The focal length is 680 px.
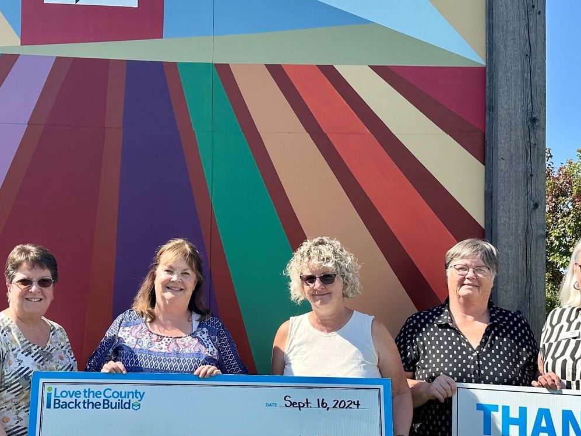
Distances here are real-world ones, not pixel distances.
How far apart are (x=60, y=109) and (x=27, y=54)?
1.07 ft

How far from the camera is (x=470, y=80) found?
3.82 m

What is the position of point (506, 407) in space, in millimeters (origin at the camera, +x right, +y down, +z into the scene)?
(869, 774, 2830)

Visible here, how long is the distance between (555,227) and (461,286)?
9896 mm

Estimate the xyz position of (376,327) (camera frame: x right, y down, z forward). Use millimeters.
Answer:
(363, 473, 2932)

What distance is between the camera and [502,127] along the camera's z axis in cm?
373

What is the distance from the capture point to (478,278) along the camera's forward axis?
306 centimetres

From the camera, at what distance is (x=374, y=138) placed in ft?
12.1

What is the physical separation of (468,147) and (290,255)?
1.11 m

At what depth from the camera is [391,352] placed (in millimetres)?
2897

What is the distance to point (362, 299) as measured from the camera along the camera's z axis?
363 cm

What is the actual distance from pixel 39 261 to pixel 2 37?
4.72 ft

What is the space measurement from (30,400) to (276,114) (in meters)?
1.91

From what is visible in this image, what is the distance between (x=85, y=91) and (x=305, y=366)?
182cm

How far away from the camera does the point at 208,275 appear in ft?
11.4

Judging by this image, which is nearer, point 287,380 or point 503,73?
point 287,380

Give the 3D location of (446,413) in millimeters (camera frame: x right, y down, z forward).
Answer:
(673, 854, 2994)

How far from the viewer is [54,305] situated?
3356mm

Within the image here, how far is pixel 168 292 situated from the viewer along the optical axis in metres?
2.79

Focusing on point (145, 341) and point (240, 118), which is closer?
point (145, 341)
